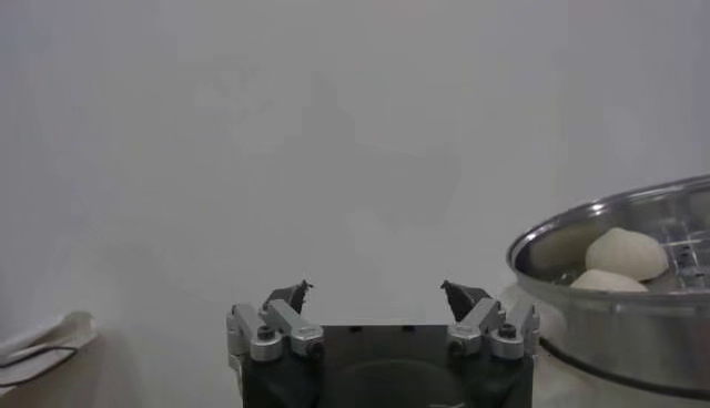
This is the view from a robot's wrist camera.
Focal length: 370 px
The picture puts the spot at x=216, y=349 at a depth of 0.696 m.
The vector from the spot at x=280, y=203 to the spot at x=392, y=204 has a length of 0.204 m.
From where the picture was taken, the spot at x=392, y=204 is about 0.670 m away.
